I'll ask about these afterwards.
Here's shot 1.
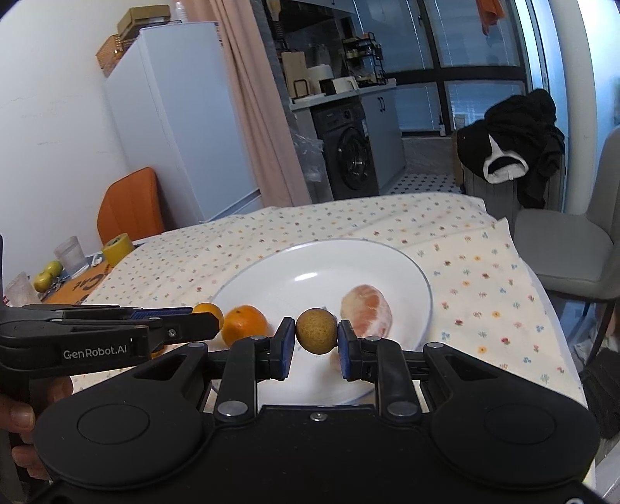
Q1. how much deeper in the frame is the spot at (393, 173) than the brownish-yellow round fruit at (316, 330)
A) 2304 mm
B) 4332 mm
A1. A

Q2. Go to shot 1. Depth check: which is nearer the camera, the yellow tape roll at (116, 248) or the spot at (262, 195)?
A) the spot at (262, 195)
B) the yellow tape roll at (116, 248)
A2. B

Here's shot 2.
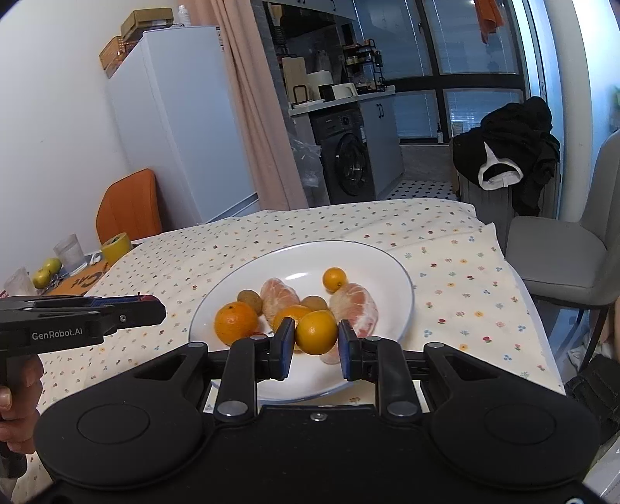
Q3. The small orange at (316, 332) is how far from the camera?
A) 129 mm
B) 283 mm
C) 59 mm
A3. A

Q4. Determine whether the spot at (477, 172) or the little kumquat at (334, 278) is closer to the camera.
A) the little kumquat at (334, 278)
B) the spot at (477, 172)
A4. A

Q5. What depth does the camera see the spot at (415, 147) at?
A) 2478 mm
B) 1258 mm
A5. A

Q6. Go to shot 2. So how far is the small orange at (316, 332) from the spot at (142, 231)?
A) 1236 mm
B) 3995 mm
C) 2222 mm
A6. A

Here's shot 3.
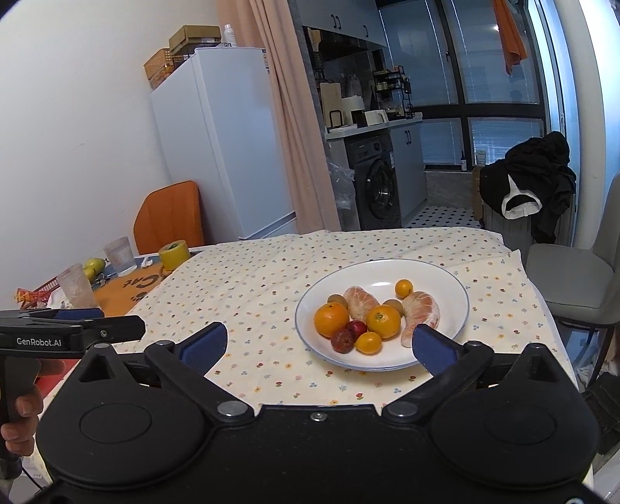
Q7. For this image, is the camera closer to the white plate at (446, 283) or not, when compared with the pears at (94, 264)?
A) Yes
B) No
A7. A

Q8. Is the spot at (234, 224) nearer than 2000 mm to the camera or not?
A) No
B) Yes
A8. B

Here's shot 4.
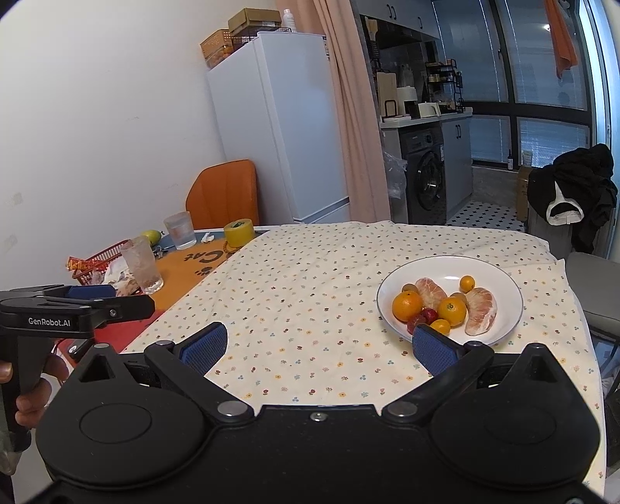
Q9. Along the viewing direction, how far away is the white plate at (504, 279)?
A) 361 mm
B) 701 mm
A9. A

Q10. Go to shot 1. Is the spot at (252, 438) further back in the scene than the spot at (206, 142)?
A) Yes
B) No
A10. B

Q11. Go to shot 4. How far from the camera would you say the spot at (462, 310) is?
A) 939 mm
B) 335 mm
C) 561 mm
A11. B

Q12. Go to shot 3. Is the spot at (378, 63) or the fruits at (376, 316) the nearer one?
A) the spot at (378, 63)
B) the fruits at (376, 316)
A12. B

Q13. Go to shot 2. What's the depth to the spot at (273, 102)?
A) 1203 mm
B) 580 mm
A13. A

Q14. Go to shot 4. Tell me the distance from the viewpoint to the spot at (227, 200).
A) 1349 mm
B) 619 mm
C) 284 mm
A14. A

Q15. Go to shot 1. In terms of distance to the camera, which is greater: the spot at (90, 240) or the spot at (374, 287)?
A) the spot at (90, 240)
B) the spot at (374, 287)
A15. A

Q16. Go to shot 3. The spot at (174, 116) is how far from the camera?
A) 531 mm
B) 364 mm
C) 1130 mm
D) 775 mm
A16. C

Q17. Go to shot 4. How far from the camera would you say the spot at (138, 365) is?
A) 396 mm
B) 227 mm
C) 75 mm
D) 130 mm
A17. C

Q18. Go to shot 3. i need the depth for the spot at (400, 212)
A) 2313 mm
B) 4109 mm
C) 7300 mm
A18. A

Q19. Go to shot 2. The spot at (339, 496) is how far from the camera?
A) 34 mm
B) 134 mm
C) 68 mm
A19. A

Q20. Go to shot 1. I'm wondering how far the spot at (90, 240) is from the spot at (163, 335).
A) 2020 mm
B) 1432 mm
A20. B

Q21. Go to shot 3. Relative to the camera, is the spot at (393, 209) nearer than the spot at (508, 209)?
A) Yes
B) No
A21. B

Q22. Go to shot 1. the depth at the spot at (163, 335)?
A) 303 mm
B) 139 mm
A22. B

